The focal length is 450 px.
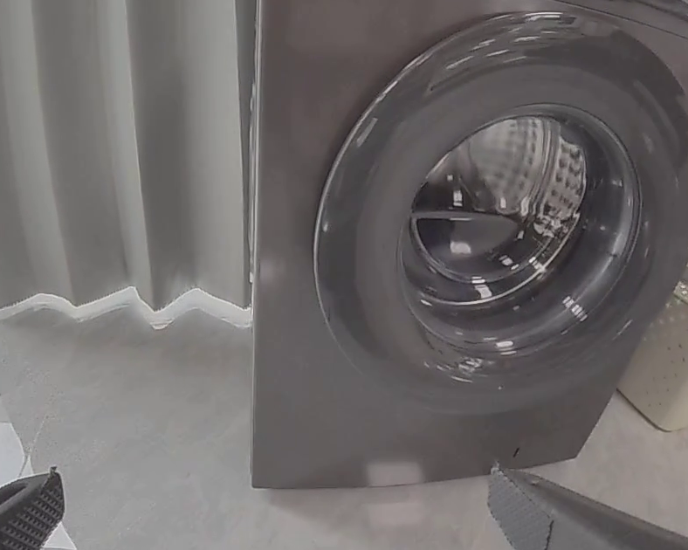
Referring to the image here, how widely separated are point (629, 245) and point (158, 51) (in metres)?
0.86

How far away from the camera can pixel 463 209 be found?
56.4 cm

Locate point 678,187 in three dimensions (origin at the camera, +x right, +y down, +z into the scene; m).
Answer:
(0.437, -0.105, 0.521)

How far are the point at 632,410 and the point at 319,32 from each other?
102.1 centimetres

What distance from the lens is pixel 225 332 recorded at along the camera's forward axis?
1036 mm

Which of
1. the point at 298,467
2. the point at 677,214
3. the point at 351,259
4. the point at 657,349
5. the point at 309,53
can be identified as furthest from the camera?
the point at 657,349

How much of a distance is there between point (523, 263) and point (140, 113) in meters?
0.74

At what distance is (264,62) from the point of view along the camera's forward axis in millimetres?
371

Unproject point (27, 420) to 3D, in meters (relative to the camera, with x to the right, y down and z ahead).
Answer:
(-0.582, 0.285, 0.702)

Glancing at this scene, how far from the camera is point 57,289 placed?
0.98m

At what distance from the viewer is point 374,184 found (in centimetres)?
41.5

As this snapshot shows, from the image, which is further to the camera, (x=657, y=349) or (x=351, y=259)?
(x=657, y=349)

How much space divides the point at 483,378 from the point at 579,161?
0.31 metres

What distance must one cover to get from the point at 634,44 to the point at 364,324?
423 millimetres

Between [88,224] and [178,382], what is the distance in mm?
422

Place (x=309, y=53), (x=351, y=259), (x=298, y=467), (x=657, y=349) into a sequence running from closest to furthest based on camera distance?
(x=309, y=53)
(x=351, y=259)
(x=298, y=467)
(x=657, y=349)

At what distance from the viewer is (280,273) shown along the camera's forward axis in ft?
1.57

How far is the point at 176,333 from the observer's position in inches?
39.61

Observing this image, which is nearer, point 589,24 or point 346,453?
point 589,24

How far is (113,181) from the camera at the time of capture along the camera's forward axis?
3.015 feet

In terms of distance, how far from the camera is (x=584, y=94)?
44.3 cm

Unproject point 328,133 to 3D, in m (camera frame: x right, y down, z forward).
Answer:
(-0.012, -0.133, 0.414)

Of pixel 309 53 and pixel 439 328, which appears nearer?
pixel 309 53
